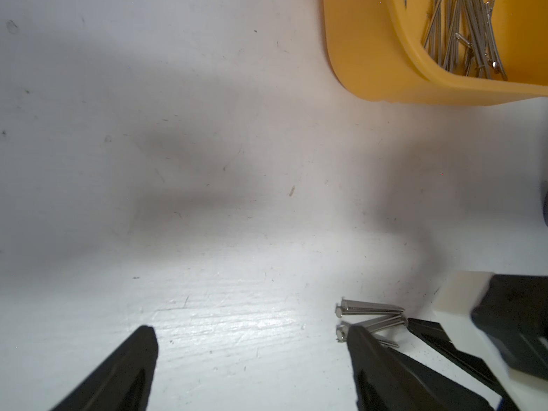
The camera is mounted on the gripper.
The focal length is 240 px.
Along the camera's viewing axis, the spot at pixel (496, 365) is 11.0cm out.
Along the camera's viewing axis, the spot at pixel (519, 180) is 30.4cm out.
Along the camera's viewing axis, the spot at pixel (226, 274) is 15.3cm out.
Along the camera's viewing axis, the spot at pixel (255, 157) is 15.7cm out.
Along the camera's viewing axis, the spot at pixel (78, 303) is 11.8cm out.
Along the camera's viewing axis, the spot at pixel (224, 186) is 14.9cm out.
